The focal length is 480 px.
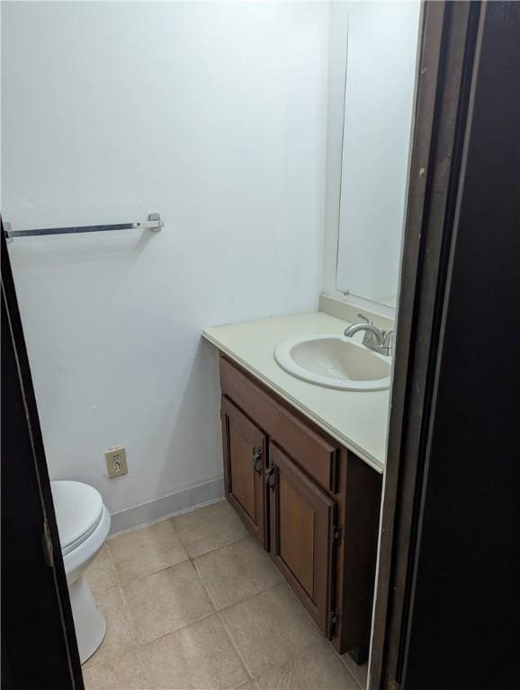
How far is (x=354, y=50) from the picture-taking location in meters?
1.70

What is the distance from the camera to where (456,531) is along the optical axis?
0.82m

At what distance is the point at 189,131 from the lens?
1644 millimetres

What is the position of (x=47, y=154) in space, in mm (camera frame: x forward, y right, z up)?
(1463, -643, 578)

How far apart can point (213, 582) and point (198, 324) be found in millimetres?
934

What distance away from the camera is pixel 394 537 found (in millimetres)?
835

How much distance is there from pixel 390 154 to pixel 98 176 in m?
0.98

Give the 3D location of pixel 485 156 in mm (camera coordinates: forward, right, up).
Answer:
(616, 287, 240)

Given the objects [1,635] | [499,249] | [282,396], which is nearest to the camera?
[1,635]

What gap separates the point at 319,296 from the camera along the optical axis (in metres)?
2.08

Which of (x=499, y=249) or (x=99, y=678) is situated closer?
(x=499, y=249)

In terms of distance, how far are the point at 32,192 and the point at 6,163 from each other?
0.10m

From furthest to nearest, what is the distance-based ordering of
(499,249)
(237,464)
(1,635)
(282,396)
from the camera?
(237,464)
(282,396)
(499,249)
(1,635)

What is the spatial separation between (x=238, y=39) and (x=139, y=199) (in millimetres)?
632

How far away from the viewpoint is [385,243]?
68.7 inches

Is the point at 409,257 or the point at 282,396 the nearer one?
the point at 409,257

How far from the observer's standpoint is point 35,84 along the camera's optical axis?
4.58 ft

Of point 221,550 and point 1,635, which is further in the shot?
point 221,550

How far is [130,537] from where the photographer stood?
1934 millimetres

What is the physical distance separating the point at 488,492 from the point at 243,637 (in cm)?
104

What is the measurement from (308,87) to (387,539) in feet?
5.27

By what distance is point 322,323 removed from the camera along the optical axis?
1920 mm

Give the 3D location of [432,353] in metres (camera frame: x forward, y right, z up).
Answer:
(0.69, 0.25, -0.01)
